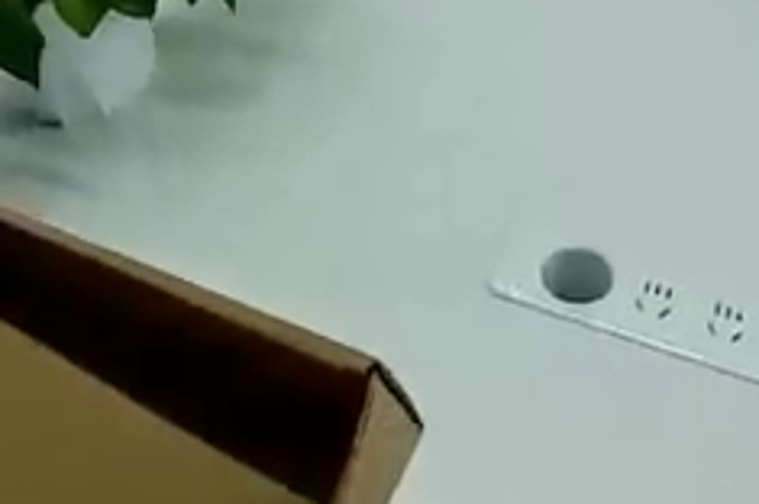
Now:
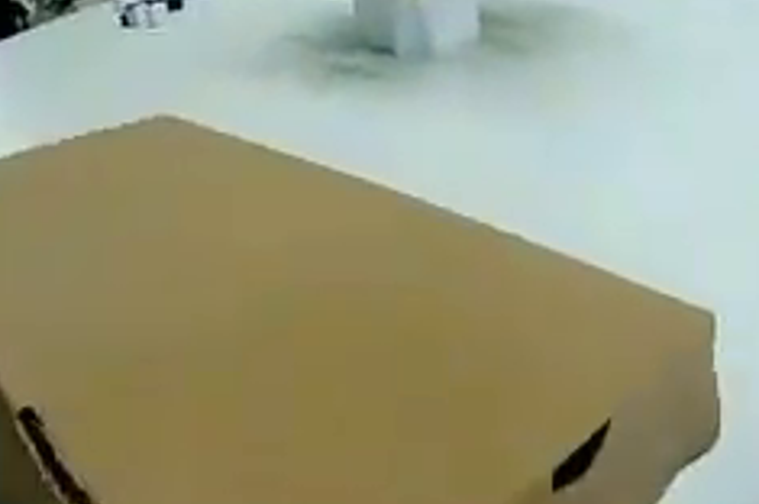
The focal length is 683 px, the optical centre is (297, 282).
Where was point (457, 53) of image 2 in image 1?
[135, 109]
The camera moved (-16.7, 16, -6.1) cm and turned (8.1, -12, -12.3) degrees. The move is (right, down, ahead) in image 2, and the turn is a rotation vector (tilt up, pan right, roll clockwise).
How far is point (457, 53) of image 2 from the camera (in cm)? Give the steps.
Same point in image 1: (135, 109)
Lens distortion: too large to triangulate
Depth by eye ≈ 67.0 cm
